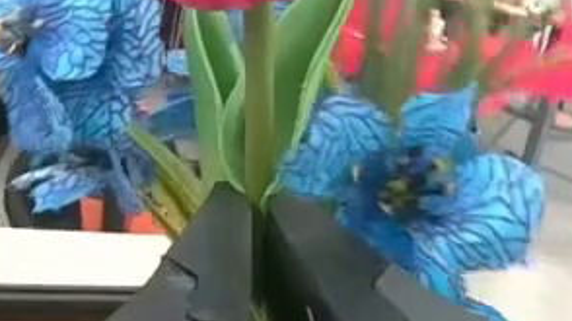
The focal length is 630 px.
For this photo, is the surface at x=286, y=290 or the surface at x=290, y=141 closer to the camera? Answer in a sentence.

The closer one is the surface at x=286, y=290.

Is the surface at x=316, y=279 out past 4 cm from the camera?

Yes

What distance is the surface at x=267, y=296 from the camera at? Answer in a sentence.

It's about 9.5 cm away.

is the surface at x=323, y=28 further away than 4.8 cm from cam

Yes

